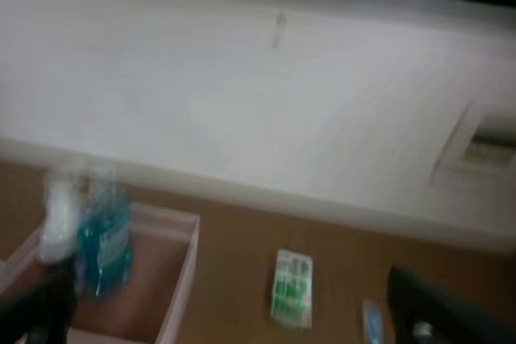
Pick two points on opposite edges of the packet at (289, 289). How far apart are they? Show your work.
Actual size ≈ 5.7 cm
Edges: (272, 289), (311, 289)
Size in the image = 311 - 272 = 39 px
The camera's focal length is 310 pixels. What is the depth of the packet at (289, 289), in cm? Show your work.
Depth = focal length · actual size / size in the image = 310 · 5.7 / 39 = 45.3 cm
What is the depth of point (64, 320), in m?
0.09
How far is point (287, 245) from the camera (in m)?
0.56
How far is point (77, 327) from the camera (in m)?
0.38
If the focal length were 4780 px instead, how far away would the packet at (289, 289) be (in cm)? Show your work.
Depth = focal length · actual size / size in the image = 4780 · 5.7 / 39 = 698.6 cm
